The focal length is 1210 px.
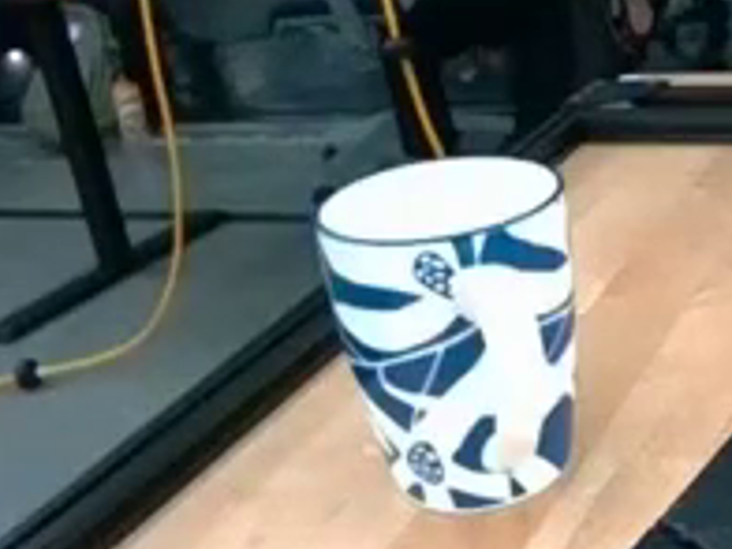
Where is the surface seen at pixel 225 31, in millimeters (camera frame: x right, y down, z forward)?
(-393, -723, 3800)

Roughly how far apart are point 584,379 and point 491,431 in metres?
0.102

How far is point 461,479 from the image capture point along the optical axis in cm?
41.9

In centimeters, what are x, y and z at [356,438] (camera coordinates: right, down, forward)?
(-0.1, 6.4, 48.9)

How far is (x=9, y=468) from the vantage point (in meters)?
2.372

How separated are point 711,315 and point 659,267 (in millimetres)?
64

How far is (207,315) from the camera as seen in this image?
2866mm

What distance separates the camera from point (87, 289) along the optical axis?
312.5cm

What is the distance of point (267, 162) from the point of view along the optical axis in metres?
3.731

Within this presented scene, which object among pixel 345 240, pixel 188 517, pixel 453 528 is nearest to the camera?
pixel 345 240

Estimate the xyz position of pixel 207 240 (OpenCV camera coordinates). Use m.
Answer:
(-0.383, -0.089, 3.324)

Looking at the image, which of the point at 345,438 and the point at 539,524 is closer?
the point at 539,524

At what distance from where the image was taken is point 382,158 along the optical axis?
11.498ft

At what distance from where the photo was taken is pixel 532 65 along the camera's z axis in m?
2.234

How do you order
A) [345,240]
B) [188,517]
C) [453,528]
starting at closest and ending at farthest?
[345,240]
[453,528]
[188,517]

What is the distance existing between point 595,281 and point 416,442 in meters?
0.200

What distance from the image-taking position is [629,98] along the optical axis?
830mm

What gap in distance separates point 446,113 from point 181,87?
172.8cm

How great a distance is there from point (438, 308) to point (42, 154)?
4.161 metres

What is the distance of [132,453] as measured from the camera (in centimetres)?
48.7

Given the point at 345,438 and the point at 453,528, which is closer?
the point at 453,528

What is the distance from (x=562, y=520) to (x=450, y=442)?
0.047 metres
